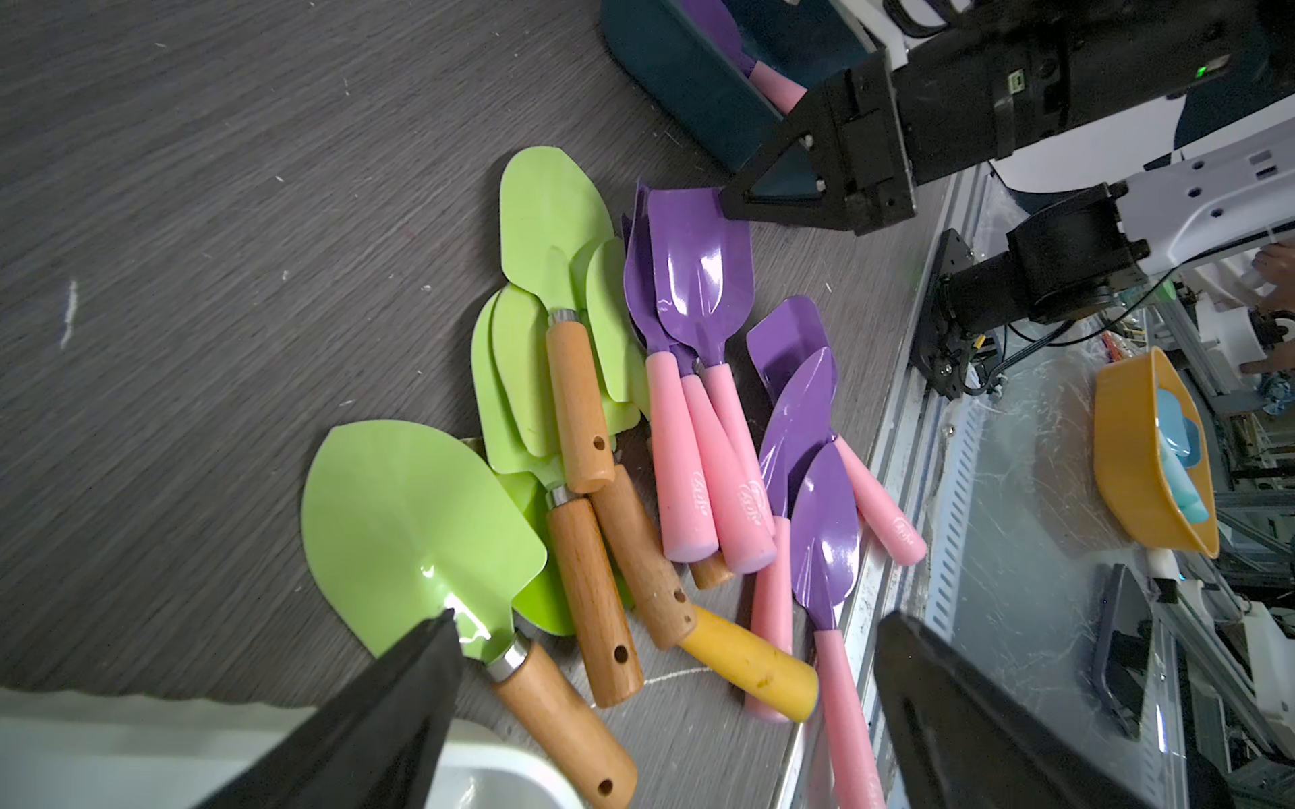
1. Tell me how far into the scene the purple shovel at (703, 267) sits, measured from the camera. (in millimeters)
~274 mm
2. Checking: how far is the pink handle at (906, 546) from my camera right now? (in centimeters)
~31.3 cm
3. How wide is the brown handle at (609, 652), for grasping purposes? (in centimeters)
~2.0 cm
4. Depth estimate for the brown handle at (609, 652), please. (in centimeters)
~18.2 cm
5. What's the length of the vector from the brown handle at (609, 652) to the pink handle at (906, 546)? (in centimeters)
~23.2 cm
